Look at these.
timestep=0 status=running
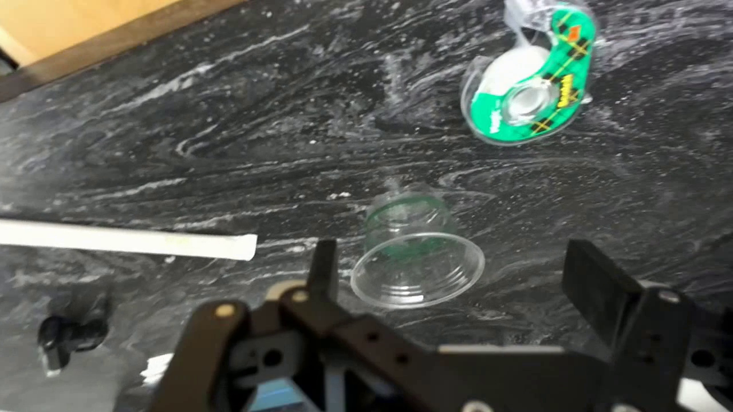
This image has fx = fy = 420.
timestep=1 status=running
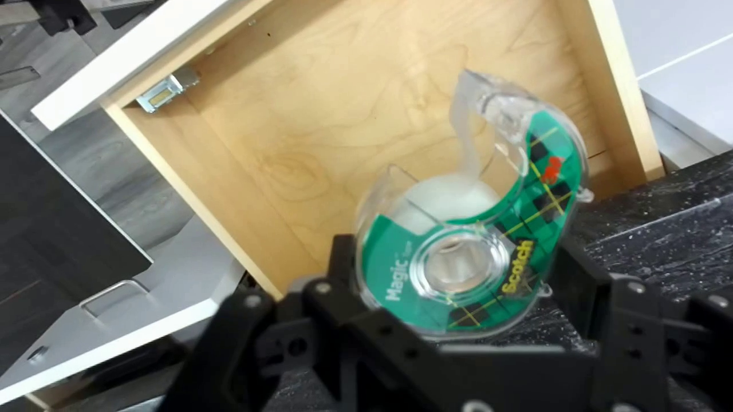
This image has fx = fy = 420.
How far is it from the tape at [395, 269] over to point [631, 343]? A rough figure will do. I get 7 cm.
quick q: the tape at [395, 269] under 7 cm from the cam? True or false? False.
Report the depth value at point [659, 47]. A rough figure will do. It's 42 cm away.
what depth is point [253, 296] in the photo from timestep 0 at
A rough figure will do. Roughly 46 cm from the viewpoint.
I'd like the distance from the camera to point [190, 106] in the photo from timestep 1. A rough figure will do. That's 40 cm.
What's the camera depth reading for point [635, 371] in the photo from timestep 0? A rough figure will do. 8 cm, roughly.
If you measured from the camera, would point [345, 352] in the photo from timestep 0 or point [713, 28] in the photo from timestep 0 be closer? Point [345, 352] in the photo from timestep 0 is nearer the lens.
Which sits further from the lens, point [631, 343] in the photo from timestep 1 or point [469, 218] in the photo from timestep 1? Point [469, 218] in the photo from timestep 1 is the farther one.
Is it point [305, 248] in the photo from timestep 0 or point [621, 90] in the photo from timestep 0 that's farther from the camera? The farther one is point [305, 248] in the photo from timestep 0.
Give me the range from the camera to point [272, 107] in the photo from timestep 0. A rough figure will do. I'd say 26 cm.
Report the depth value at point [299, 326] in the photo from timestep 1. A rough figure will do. It's about 11 cm away.
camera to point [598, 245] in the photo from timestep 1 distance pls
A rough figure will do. Approximately 26 cm.
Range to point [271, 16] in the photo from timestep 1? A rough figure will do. That's 36 cm.
